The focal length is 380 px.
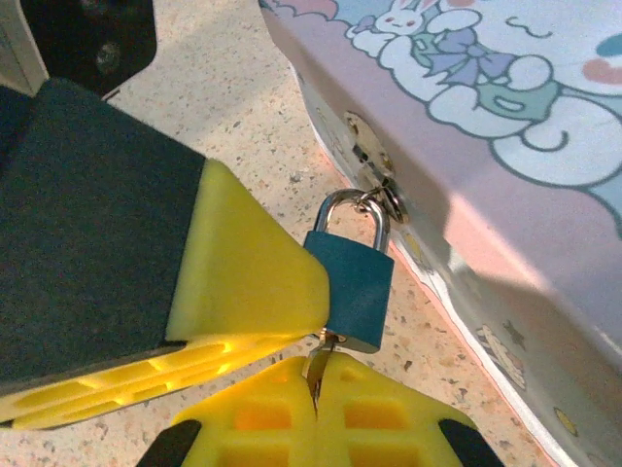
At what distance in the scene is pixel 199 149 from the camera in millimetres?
220

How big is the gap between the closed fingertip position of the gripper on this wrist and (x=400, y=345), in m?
0.044

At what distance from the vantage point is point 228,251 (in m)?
0.067

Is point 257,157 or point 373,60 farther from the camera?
point 257,157

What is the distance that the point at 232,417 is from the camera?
0.067 m

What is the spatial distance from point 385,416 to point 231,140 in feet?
0.585

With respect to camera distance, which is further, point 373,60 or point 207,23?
point 207,23

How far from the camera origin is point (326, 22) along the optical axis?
0.345 ft

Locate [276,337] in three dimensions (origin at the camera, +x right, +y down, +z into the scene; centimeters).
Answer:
(-0.7, 1.9, 7.4)

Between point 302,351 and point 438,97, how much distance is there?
0.311 ft

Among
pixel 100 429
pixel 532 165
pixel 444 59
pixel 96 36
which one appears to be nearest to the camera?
pixel 532 165

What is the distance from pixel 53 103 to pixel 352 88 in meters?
0.060

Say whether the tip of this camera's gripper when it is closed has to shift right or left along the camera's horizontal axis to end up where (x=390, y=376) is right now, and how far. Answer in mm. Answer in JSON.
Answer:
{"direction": "right", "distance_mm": 24}

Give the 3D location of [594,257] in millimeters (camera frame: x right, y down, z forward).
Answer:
(39, 3, 51)

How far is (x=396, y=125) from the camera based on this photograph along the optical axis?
0.253ft

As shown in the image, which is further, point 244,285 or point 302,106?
point 302,106

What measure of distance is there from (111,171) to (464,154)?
6.2 centimetres

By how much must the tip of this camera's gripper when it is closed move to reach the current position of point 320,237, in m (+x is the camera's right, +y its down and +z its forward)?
(0.001, -0.034, 0.001)

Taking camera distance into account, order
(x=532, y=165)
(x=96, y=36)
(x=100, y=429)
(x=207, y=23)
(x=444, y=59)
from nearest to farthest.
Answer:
(x=532, y=165), (x=444, y=59), (x=96, y=36), (x=100, y=429), (x=207, y=23)

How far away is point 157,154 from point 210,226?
0.057ft

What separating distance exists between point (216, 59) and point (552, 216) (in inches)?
10.70

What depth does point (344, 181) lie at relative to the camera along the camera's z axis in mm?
170

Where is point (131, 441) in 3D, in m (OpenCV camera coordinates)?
(-0.065, 0.073, 0.135)

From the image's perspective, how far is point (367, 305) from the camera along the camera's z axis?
88 mm

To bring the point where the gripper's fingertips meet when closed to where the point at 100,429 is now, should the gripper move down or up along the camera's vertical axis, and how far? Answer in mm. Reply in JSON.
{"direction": "down", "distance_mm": 37}

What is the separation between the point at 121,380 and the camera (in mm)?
65

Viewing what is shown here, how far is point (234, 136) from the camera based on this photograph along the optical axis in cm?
21.7
